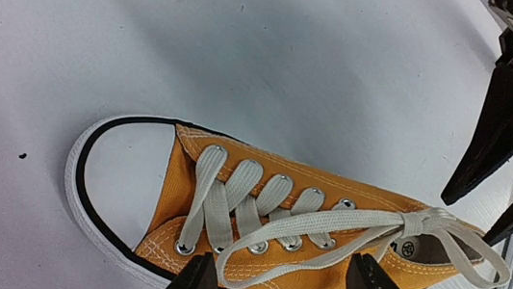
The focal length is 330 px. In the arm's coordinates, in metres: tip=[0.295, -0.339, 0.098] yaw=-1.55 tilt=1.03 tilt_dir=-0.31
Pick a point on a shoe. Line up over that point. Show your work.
Shoe: at (169, 184)
Spot straight below the gripper: (233, 265)
Error right in the image ≈ -0.032 m
Error up in the image ≈ 0.033 m
Image right, in the arm's axes = (cos(yaw), sin(yaw)) = (cos(-1.55), sin(-1.55)) = (0.021, -1.000)
Image up, in the arm's axes = (-sin(yaw), cos(yaw)) = (1.000, 0.021)
Move = error right × image right + error up × image up = -0.032 × (0.021, -1.000) + 0.033 × (1.000, 0.021) = (0.032, 0.033) m
New position = tip + move = (0.295, -0.339) + (0.032, 0.033) = (0.327, -0.306) m
Length of the move = √(0.032² + 0.033²) = 0.046 m
Lined up before the move (within 0.02 m)? 0.046 ≥ 0.02, so no
